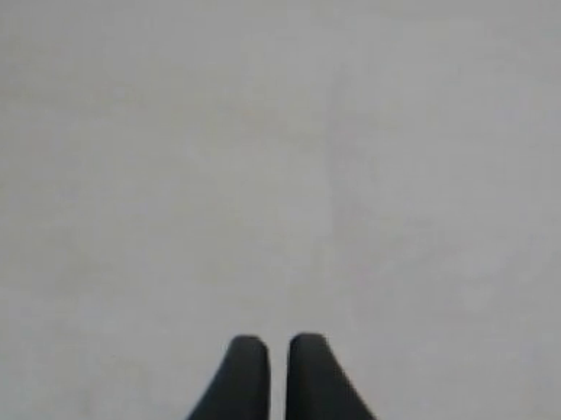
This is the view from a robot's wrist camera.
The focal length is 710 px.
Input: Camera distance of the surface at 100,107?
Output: 385 mm
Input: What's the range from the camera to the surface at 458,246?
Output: 392 mm
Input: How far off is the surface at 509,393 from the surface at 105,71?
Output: 274 mm
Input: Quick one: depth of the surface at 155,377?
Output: 349 mm
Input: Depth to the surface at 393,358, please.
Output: 369 mm
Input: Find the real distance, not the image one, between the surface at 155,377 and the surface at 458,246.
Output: 175 mm
